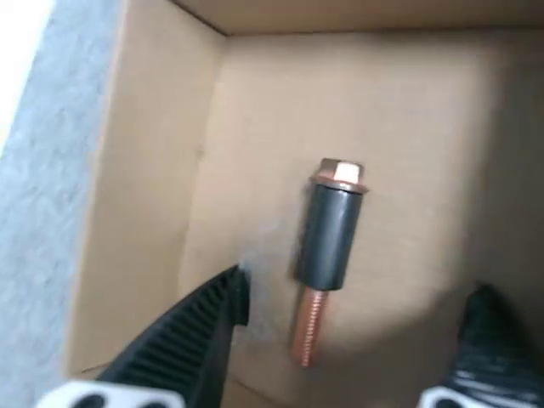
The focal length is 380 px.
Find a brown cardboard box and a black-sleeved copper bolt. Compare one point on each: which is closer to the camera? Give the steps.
Brown cardboard box: pixel (144, 171), depth ≈ 15.6 cm
Black-sleeved copper bolt: pixel (330, 238), depth ≈ 13.4 cm
Depths: 13.4 < 15.6
Answer: black-sleeved copper bolt
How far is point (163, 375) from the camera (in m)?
0.08
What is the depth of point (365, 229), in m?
0.14
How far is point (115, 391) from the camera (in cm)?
7.2
